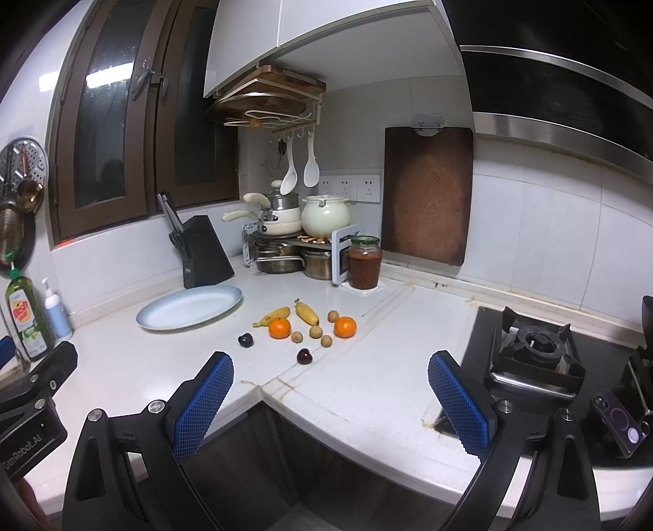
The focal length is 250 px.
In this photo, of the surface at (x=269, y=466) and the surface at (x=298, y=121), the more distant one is the surface at (x=298, y=121).
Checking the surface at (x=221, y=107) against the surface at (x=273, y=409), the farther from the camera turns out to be the surface at (x=221, y=107).
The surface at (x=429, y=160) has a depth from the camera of 24 in.
